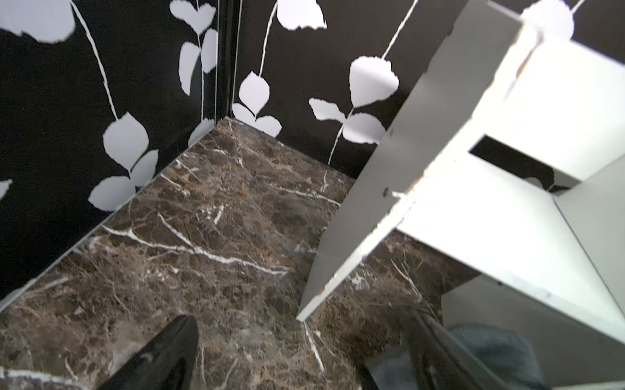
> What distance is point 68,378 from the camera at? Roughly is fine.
24cm from the camera.
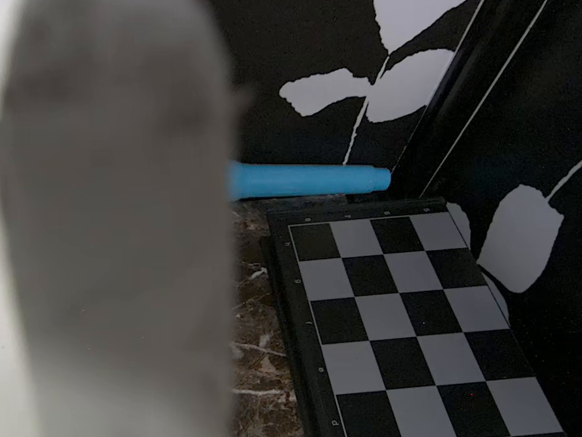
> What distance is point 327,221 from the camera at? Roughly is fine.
45cm from the camera.
